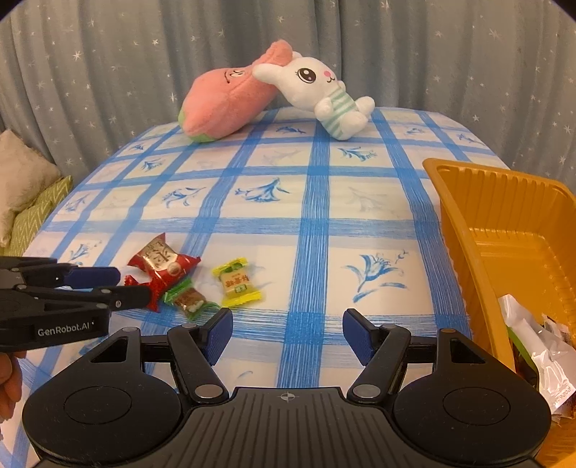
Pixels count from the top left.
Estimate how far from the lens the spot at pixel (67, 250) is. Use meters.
0.284 m
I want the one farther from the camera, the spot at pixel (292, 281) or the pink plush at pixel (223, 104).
the pink plush at pixel (223, 104)
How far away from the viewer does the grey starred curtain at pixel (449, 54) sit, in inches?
17.7 in
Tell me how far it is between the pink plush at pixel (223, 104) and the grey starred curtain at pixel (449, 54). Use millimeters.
578 mm
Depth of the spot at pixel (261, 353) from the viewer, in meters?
0.178 m
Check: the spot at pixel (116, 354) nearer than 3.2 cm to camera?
nope
